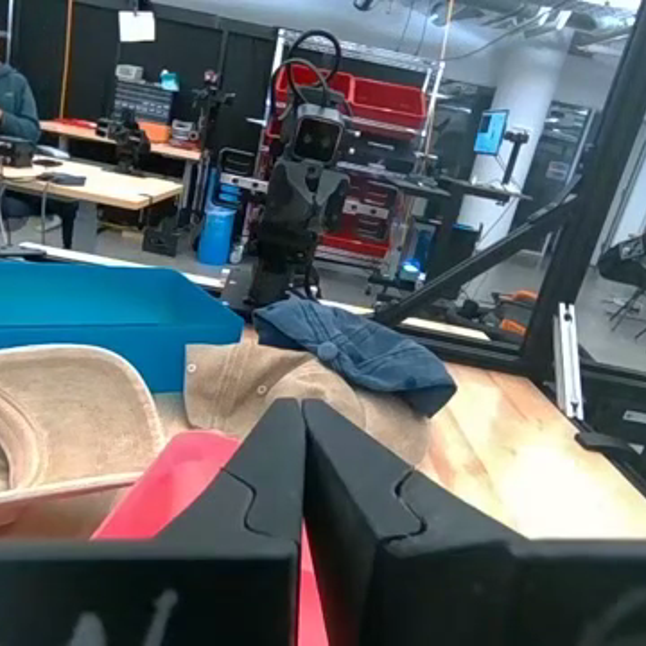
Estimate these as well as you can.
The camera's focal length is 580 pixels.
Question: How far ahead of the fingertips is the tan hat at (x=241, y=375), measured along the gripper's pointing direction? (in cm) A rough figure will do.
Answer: 36

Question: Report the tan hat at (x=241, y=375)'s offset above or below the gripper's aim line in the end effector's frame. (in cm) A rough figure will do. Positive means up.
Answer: -15

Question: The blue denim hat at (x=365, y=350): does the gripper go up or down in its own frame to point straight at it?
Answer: down

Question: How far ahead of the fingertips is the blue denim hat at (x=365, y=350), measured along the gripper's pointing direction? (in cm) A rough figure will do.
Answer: 41

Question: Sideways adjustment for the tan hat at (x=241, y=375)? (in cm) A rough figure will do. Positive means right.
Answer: -2

